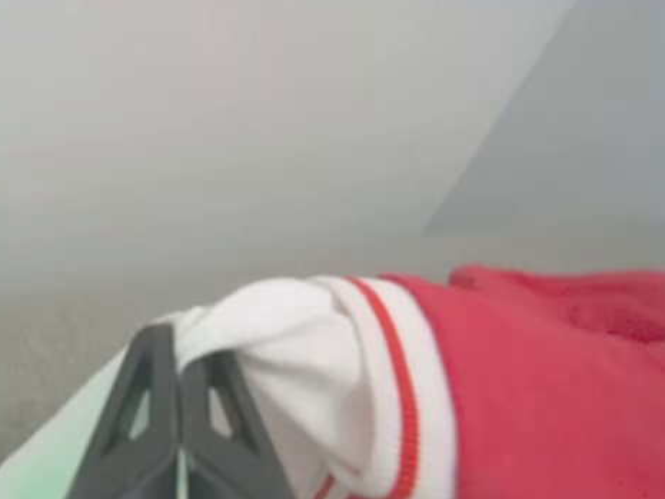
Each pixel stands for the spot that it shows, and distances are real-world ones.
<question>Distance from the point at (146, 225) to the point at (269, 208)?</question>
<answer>Best guess: 12.5 cm.</answer>
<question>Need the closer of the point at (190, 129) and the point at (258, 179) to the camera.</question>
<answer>Looks like the point at (190, 129).</answer>
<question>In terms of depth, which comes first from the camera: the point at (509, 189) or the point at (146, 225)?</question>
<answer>The point at (146, 225), by the look of it.</answer>
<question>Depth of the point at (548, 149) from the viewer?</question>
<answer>The depth is 88.8 cm.</answer>
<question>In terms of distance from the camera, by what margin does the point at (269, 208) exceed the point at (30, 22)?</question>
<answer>I'd say 25.2 cm.</answer>
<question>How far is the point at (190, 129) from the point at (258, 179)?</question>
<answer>Looks like 9.8 cm.</answer>
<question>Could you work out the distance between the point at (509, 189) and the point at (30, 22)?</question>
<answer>That's roughly 64.7 cm.</answer>
